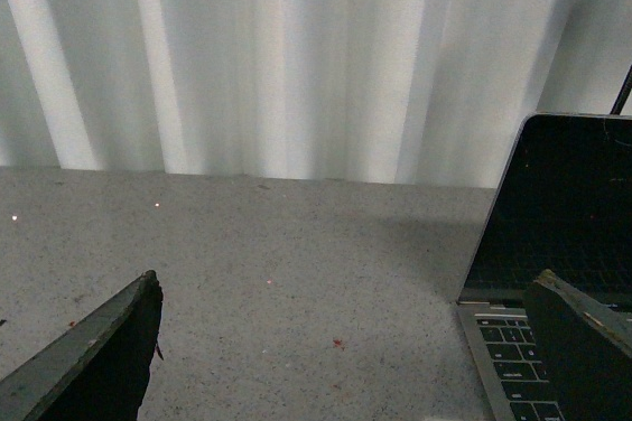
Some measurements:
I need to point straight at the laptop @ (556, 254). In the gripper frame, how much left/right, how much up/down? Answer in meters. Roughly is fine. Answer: 0.22 m to the right and 0.18 m down.
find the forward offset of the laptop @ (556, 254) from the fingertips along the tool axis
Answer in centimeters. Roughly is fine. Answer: Around 24 cm.
